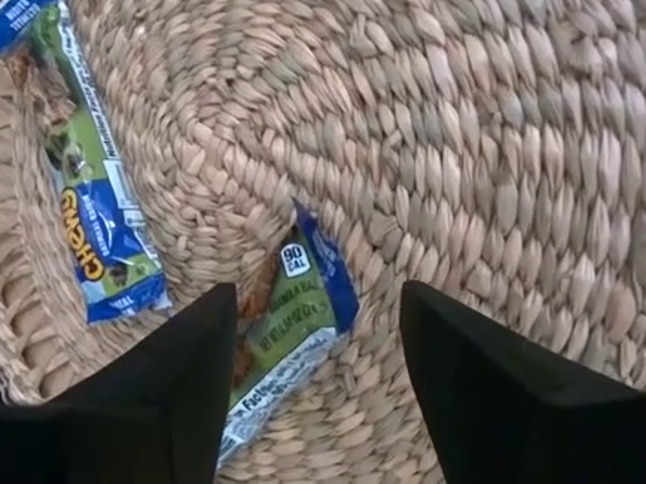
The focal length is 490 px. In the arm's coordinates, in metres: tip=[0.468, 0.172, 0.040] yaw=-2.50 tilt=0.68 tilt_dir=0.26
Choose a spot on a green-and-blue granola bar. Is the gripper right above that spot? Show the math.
Green-and-blue granola bar: pixel (293, 322)
Where the gripper would land: (351, 287)
Offset right in the image ≈ -0.014 m
Offset up in the image ≈ -0.011 m
Image right, in the arm's axes = (cos(yaw), sin(yaw)) = (cos(-2.50), sin(-2.50)) = (-0.801, -0.598)
Image up, in the arm's axes = (-sin(yaw), cos(yaw)) = (0.598, -0.801)
Move = offset right × image right + offset up × image up = -0.014 × (-0.801, -0.598) + (-0.011) × (0.598, -0.801) = (0.005, 0.017) m
New position = tip + move = (0.468, 0.172) + (0.005, 0.017) = (0.473, 0.189) m
Length of the move = √(0.005² + 0.017²) = 0.018 m
Lined up (within 0.02 m)? 0.018 < 0.02, so yes
